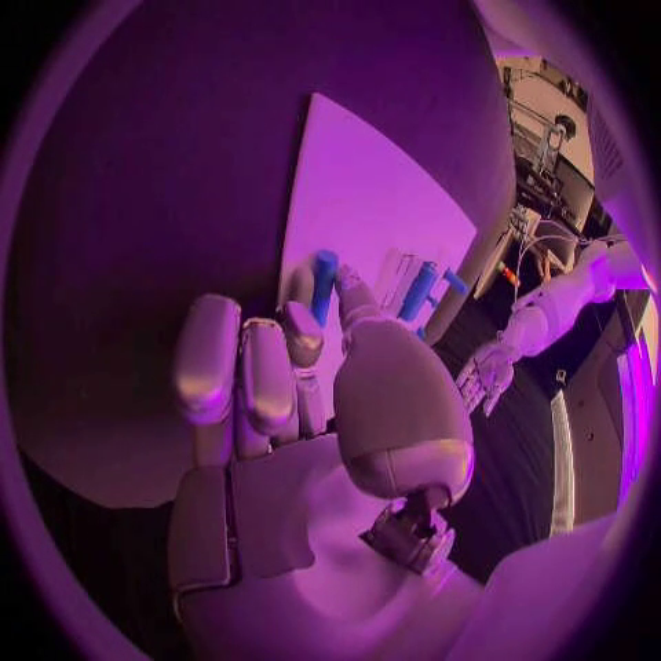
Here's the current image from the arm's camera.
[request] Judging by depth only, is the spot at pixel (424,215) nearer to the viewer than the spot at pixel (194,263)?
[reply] No
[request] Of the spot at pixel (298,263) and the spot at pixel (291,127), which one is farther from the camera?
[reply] The spot at pixel (298,263), I'd say.
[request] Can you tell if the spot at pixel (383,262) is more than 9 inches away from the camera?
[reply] No
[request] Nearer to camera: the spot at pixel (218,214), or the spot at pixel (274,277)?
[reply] Pretty sure it's the spot at pixel (218,214).
